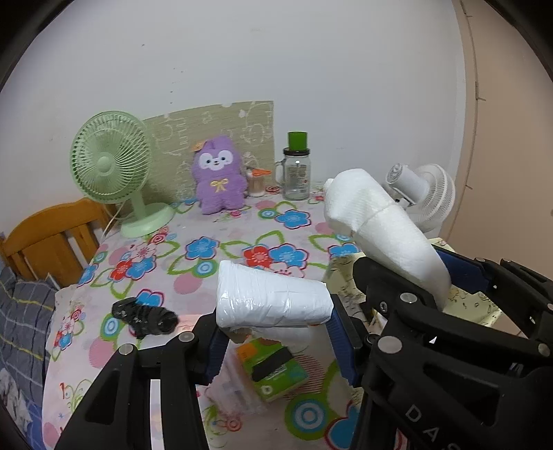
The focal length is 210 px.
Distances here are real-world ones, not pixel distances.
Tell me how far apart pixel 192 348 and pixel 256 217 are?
0.455 metres

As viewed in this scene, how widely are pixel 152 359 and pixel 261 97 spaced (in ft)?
2.172

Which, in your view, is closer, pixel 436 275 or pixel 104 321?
pixel 436 275

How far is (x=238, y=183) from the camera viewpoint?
0.538 metres

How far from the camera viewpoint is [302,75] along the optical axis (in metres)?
0.507

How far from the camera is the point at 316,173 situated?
709mm

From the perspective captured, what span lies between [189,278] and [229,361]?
0.597 ft

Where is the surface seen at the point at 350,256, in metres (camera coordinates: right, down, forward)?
(0.080, 0.016, 0.226)

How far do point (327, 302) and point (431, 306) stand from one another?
51 millimetres

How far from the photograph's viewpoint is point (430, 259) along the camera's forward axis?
81 mm

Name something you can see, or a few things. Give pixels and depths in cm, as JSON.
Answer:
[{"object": "plastic-wrapped white roll", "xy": [273, 298], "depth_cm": 9.2}, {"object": "floral tablecloth", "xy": [207, 249], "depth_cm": 40.7}, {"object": "purple plush toy", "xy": [219, 177], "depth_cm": 51.1}, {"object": "green packet", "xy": [273, 363], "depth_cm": 20.0}, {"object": "green desk fan", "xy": [111, 166], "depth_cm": 31.5}]

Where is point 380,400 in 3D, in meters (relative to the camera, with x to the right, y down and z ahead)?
(0.027, 0.042, 0.040)

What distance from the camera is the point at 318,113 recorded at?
591 mm

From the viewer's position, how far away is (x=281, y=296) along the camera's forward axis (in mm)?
94

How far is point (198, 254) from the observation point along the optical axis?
0.395 metres

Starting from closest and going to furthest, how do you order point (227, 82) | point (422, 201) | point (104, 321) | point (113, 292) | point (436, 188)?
point (104, 321)
point (113, 292)
point (227, 82)
point (436, 188)
point (422, 201)

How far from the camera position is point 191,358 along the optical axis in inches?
2.59
